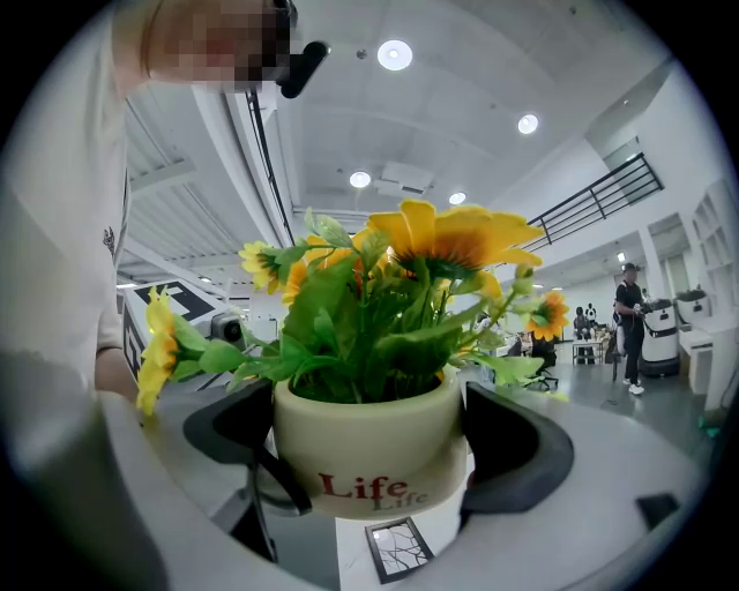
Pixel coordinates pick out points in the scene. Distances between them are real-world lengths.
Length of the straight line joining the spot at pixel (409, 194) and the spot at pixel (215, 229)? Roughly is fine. 15 feet.
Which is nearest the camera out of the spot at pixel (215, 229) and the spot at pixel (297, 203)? The spot at pixel (215, 229).
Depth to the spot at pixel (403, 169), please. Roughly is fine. 13 feet.
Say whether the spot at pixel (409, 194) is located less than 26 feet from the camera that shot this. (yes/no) Yes.
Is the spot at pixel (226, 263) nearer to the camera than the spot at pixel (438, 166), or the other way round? The spot at pixel (226, 263).
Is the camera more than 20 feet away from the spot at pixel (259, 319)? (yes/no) No.
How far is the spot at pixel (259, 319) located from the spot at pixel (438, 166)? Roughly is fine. 20 feet.
